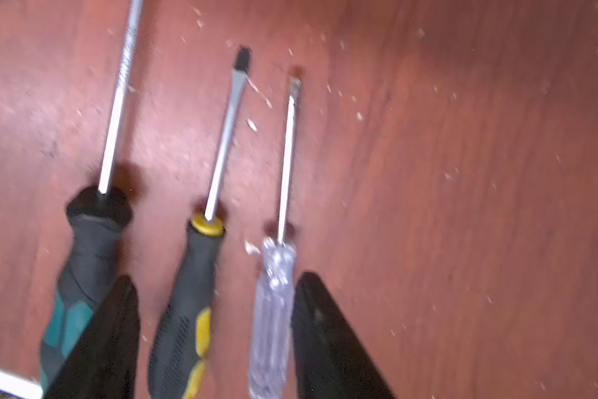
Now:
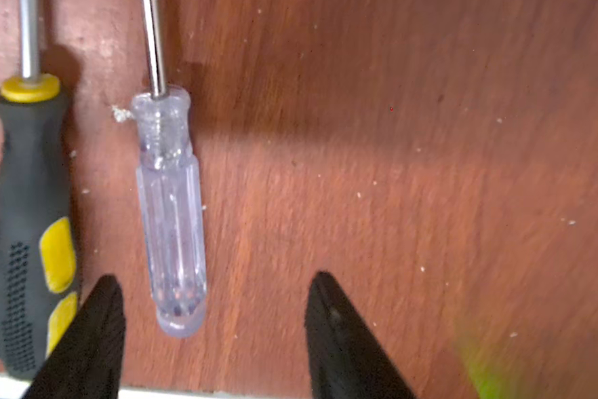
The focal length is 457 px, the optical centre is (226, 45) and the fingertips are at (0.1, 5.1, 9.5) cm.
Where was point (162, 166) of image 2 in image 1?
[275, 287]
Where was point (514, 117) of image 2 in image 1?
[500, 300]
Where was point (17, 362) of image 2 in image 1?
[165, 398]
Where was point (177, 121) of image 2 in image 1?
[288, 261]
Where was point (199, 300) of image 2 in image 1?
[281, 384]
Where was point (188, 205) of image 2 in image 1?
[284, 317]
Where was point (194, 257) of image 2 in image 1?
[282, 353]
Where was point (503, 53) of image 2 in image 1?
[492, 257]
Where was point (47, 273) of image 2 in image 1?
[197, 342]
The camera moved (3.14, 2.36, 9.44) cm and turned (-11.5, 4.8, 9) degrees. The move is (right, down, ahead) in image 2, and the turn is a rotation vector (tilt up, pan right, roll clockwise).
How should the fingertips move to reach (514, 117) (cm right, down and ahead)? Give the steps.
In image 1: (500, 300)
Lens distortion: small
Without the rotation = (500, 300) rotated by (11.5, -4.8, -9) degrees = (458, 146)
Shift in x = 458 - 514 = -56 px
Pixels from centre = 458 - 226 = 232 px
Depth = (focal length * move right - pixels from centre * move ahead) / shift = (457 * 3.14 - 232 * 9.44) / (-56) = (1434.98 - 2190.08) / (-56) = -755.1 / (-56) = 13.5 cm
Right of the camera = (x - centre x) * depth / focal length = (514 - 226) * 13.5 / 457 = 8.5 cm
Down from the camera = (y - centre y) * depth / focal length = (117 - 45) * 13.5 / 457 = 2.1 cm
From the fingertips = (right, down, depth) - fingertips = (8.5, 2.1, 13.5) - (0.1, 5.1, 9.5) = (8.4, -3.0, 4.0) cm
If I closed now, would that point be between the fingertips? no
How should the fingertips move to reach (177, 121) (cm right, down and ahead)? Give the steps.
In image 1: (288, 261)
Lens distortion: small
Without the rotation = (288, 261) rotated by (11.5, -4.8, -9) degrees = (270, 148)
Shift in x = 270 - 177 = 93 px
Pixels from centre = 270 - 226 = 44 px
Depth = (focal length * move right - pixels from centre * move ahead) / shift = (457 * 3.14 - 44 * 9.44) / 93 = (1434.98 - 415.36) / 93 = 1019.62 / 93 = 11.0 cm
Right of the camera = (x - centre x) * depth / focal length = (177 - 226) * 11.0 / 457 = -1.2 cm
Down from the camera = (y - centre y) * depth / focal length = (121 - 45) * 11.0 / 457 = 1.8 cm
From the fingertips = (right, down, depth) - fingertips = (-1.2, 1.8, 11.0) - (0.1, 5.1, 9.5) = (-1.3, -3.3, 1.5) cm
If I closed now, would that point be between the fingertips? no
